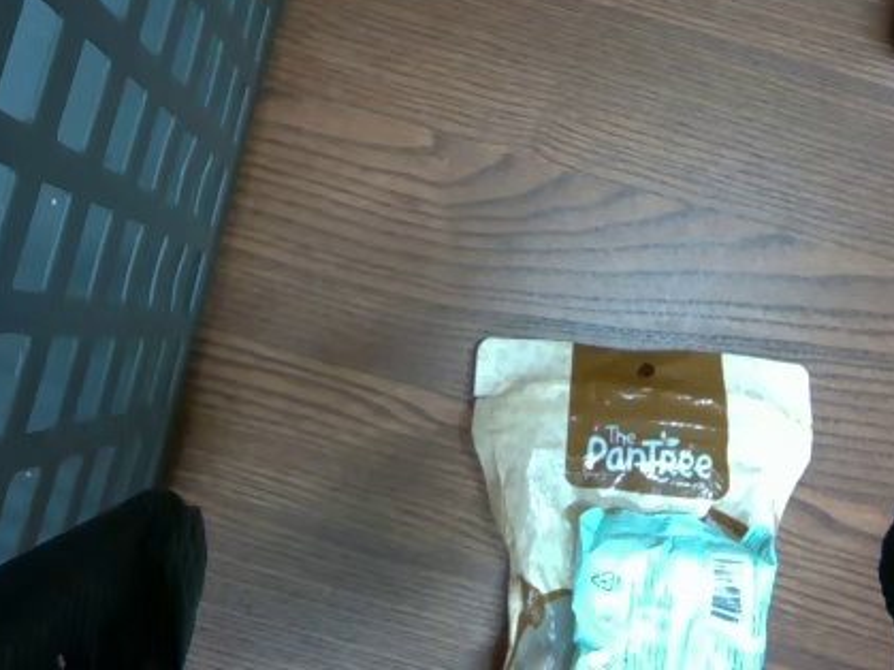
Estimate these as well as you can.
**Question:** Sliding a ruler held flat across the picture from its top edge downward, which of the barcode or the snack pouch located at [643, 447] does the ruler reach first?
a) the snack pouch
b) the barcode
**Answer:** a

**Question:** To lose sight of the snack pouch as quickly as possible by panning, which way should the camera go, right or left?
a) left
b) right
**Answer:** a

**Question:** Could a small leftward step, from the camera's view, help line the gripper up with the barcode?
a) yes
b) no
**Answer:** b

